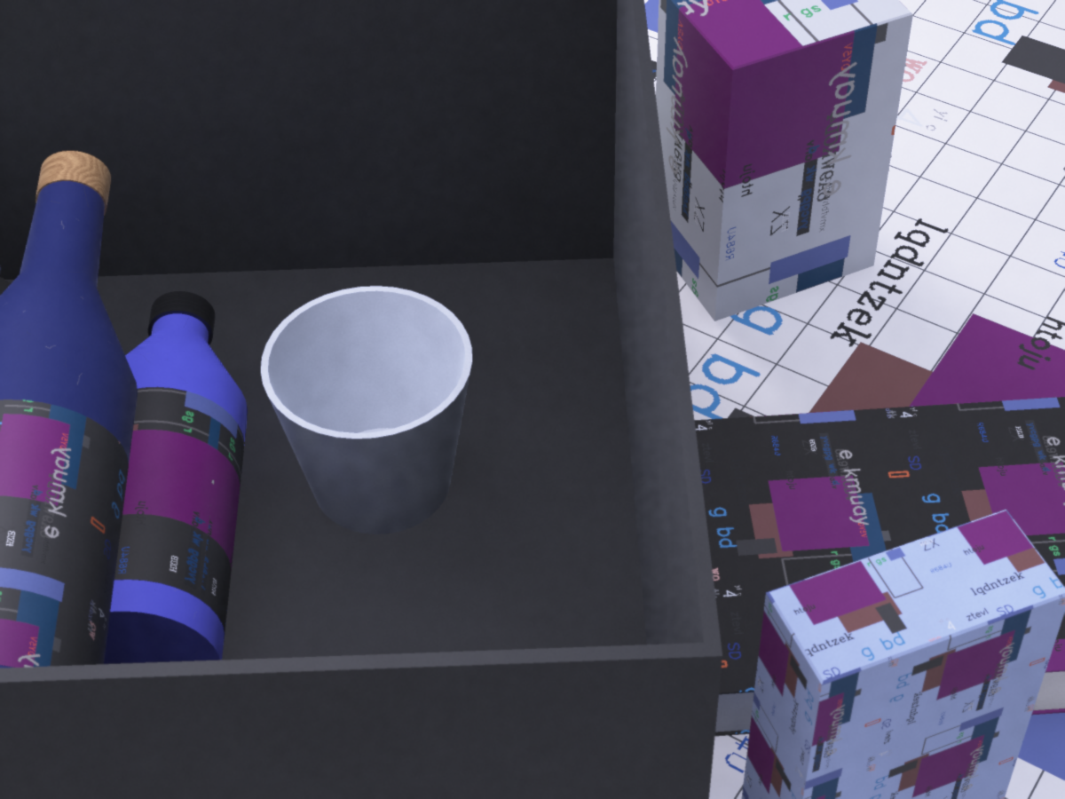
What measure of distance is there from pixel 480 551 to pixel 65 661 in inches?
8.80

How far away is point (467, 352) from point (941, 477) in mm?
212

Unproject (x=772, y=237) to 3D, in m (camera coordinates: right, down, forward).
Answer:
(0.115, -0.078, 0.879)

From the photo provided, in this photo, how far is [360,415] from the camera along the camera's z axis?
2.773 ft

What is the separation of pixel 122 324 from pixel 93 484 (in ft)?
0.798

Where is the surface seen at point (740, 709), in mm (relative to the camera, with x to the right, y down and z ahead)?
(83, 124, 733)

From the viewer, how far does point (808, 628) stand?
1.837 feet

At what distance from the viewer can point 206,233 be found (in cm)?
91.2

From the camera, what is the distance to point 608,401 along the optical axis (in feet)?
2.840

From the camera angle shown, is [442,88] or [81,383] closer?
[81,383]

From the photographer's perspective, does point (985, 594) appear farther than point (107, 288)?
No

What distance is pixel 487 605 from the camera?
2.580 ft

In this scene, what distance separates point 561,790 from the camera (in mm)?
555

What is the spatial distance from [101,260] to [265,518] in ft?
0.615

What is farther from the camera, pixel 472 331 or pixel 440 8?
pixel 472 331

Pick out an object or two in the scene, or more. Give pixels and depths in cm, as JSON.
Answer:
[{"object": "bottle", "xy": [61, 430], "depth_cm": 67.9}]

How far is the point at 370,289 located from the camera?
806 millimetres

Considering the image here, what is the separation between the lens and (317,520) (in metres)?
0.820
